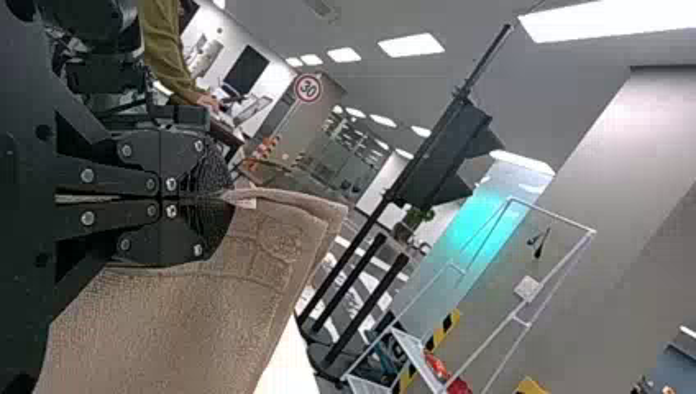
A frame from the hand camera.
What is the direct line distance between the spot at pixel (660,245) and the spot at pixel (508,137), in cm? About 378.6 centimeters.
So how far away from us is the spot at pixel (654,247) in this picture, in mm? About 1729 millimeters.
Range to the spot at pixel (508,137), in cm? About 527.5 centimeters.
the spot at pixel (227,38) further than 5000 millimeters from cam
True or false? True.
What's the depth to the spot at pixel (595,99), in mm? About 3576 millimeters.
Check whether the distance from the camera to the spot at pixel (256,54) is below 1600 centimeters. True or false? True.
